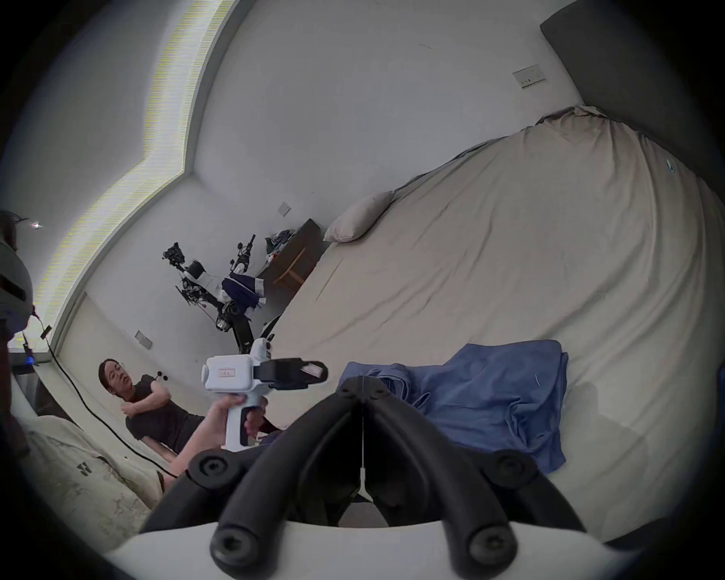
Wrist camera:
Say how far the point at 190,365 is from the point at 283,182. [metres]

Around 2.097 m.

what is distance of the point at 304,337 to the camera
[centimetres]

Depth: 82.7 cm.

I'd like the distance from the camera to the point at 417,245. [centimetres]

Its depth is about 68.5 cm.

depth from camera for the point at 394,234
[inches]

It's 34.7 in away.

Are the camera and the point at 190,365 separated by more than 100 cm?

Yes.

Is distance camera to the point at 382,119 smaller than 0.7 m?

No.

